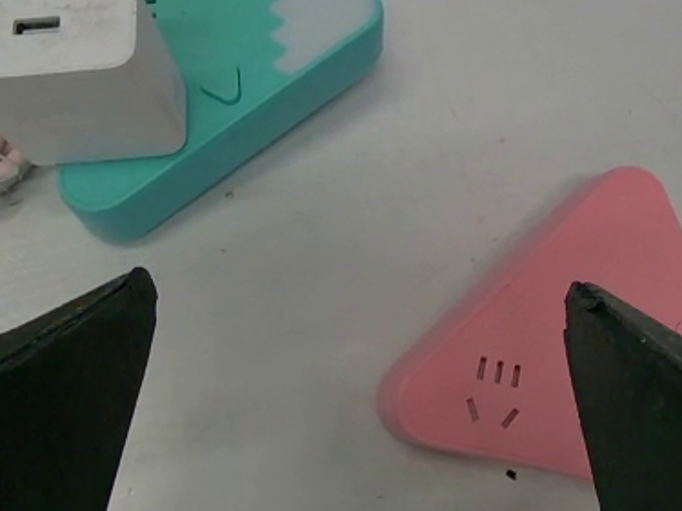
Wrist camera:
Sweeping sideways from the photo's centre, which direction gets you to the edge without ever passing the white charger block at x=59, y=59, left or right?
Right
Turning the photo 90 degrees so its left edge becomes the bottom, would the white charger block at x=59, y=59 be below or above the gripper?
Below
